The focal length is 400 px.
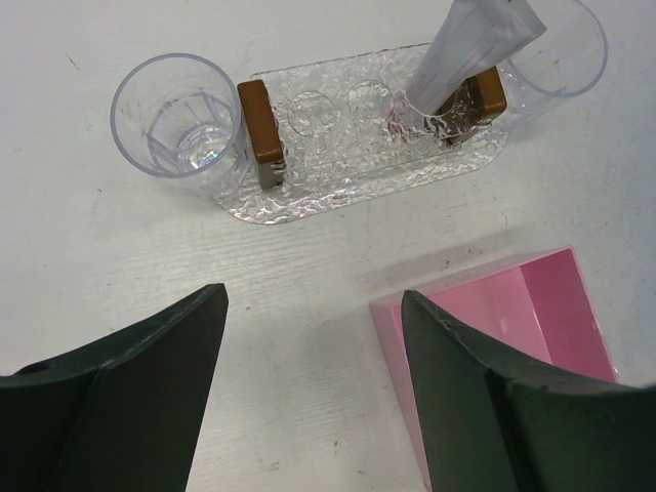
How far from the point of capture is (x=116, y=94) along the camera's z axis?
0.839 feet

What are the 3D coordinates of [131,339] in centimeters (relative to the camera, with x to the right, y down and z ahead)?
(-4.5, 2.1, 9.2)

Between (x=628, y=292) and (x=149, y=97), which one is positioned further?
(x=628, y=292)

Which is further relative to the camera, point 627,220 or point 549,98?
point 627,220

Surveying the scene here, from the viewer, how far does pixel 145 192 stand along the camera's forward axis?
0.339 meters

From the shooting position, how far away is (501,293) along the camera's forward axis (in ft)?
1.183

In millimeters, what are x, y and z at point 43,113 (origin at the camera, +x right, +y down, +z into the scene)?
(-238, -116, 336)

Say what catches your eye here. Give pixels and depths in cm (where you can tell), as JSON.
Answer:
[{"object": "clear cup", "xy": [179, 123]}, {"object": "tray", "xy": [338, 165], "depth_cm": 35.3}]

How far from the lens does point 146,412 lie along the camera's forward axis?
0.087 meters

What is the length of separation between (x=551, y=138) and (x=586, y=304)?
6.96 inches

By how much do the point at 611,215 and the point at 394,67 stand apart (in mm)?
262

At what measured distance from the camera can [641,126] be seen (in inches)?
15.78

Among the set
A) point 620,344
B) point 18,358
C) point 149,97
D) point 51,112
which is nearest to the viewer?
point 149,97

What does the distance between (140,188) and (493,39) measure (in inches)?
11.13

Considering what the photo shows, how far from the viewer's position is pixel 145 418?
0.284 ft

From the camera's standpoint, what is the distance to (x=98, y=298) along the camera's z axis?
1.069ft

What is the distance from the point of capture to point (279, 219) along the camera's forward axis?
34.8 centimetres

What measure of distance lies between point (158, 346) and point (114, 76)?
33.9cm
